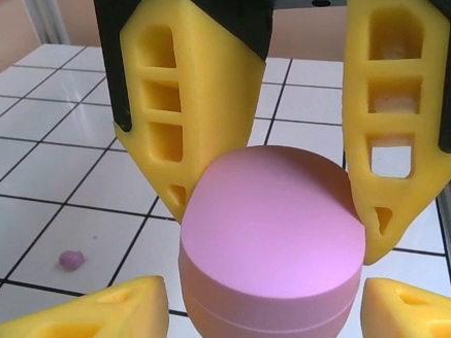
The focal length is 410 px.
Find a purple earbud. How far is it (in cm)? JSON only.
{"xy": [71, 260], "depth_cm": 37.5}
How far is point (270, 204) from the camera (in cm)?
9.4
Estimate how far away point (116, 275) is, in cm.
37.5
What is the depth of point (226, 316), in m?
0.077
